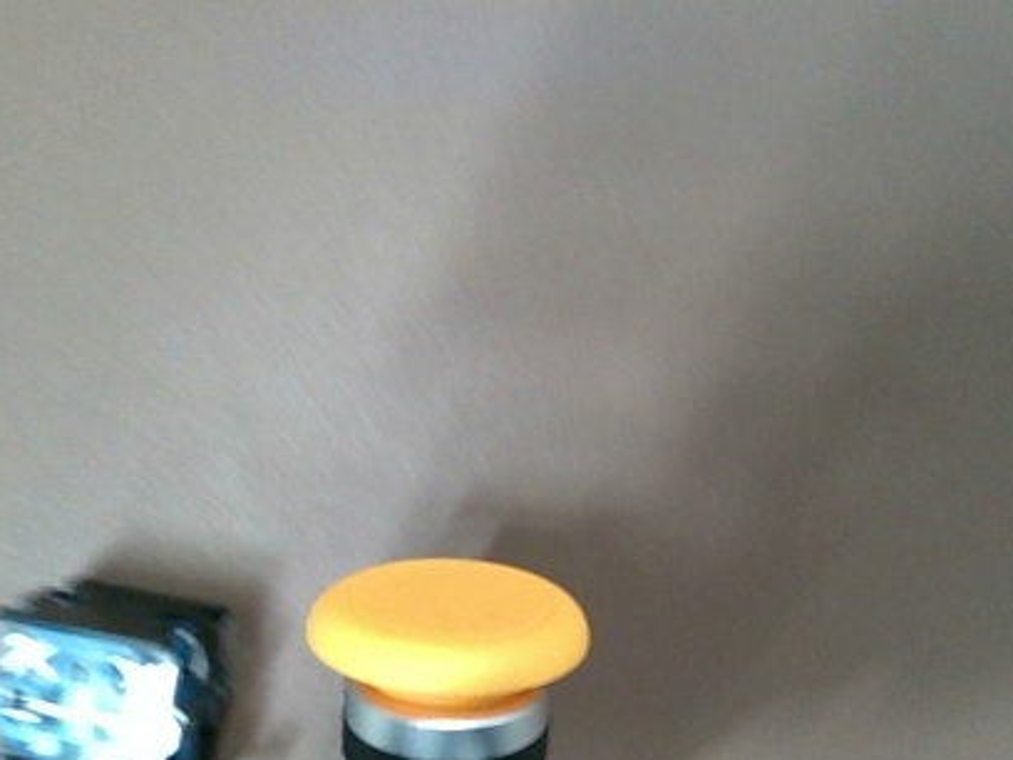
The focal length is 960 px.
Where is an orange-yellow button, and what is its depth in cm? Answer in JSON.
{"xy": [445, 634], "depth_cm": 12.2}
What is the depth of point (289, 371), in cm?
17.9
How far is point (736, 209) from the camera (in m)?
0.169
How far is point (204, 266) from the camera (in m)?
0.177
